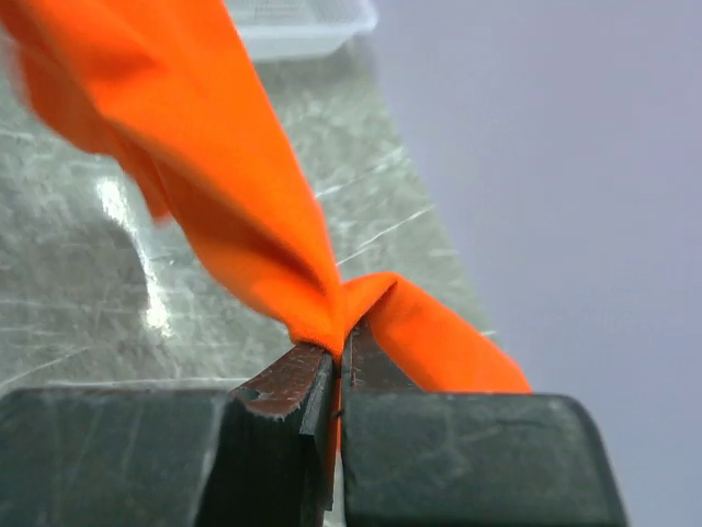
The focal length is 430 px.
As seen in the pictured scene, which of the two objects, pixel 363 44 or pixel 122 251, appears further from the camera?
pixel 363 44

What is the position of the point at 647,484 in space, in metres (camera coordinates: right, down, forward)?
(0.401, 0.311, 0.594)

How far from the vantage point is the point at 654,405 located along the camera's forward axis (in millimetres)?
558

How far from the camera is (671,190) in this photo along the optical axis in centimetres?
47.9

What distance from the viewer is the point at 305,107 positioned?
710 mm

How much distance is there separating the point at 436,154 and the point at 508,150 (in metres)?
0.14

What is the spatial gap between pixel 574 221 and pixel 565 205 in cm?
2.4

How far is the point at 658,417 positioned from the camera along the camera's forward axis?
55.8 centimetres

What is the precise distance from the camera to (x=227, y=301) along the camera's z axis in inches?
21.24

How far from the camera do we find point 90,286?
0.47m

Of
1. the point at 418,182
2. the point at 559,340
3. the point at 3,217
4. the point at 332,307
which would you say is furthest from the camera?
the point at 418,182

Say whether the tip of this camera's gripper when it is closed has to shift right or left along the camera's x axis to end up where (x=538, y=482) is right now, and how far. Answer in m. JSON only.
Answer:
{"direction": "right", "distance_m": 0.018}

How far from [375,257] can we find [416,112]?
0.893ft

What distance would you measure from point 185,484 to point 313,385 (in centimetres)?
5.2

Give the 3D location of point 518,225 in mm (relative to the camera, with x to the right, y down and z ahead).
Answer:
(238, -54, 647)

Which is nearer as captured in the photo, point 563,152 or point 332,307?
point 332,307

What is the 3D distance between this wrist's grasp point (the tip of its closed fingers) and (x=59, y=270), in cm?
45.0

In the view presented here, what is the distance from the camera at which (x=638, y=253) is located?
52.3cm

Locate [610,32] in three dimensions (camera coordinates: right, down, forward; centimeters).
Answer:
(28.5, -26.0, 48.5)

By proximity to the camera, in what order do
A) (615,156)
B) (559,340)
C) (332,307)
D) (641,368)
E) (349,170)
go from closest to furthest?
1. (332,307)
2. (615,156)
3. (641,368)
4. (559,340)
5. (349,170)

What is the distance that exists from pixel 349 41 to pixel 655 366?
28.81 inches

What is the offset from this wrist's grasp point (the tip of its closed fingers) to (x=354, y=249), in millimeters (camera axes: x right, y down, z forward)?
(-2, -36, 508)

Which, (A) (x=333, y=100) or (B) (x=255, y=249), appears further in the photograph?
(A) (x=333, y=100)

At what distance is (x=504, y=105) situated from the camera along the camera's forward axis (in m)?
0.61

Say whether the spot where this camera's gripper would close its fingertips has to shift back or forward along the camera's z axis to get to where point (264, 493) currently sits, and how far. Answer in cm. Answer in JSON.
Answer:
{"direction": "back", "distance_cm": 10.2}

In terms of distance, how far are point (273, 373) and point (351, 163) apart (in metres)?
0.65

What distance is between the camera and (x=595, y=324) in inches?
23.34
